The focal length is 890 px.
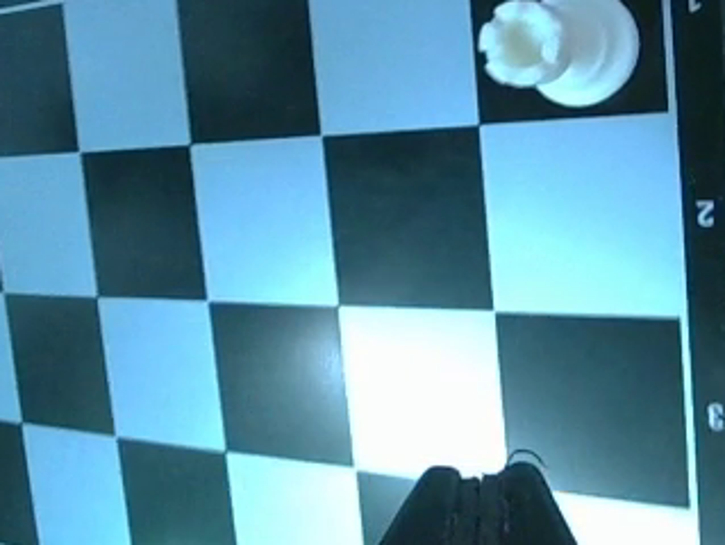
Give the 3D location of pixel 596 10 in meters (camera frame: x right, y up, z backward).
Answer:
(0.034, 0.038, -0.123)

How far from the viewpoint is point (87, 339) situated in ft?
0.68

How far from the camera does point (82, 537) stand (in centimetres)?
22.1

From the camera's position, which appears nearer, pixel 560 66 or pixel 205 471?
pixel 560 66

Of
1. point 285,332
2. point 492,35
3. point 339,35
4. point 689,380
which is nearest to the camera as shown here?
point 492,35

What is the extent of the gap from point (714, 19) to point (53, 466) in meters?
0.18

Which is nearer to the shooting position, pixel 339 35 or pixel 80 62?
pixel 339 35

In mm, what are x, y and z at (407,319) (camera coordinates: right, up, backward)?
(8, -8, -160)

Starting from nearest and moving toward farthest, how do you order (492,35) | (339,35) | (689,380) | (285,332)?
(492,35), (689,380), (339,35), (285,332)

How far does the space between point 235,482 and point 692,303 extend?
0.10 metres

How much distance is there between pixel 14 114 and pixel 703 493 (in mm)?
163

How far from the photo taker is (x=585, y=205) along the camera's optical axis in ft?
0.45

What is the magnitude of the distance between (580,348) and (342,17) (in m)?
0.07

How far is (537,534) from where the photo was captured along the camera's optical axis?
0.243 ft

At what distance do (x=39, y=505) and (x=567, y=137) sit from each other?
16.1 cm

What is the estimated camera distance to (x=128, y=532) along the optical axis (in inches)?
8.35

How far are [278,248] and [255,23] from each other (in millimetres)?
42

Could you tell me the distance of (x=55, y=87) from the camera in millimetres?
197

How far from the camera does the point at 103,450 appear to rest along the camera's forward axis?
0.21m

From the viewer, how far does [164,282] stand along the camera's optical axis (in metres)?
0.19

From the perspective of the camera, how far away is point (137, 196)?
190 millimetres

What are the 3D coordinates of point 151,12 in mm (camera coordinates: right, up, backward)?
(-41, 52, -179)

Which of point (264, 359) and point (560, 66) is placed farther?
point (264, 359)
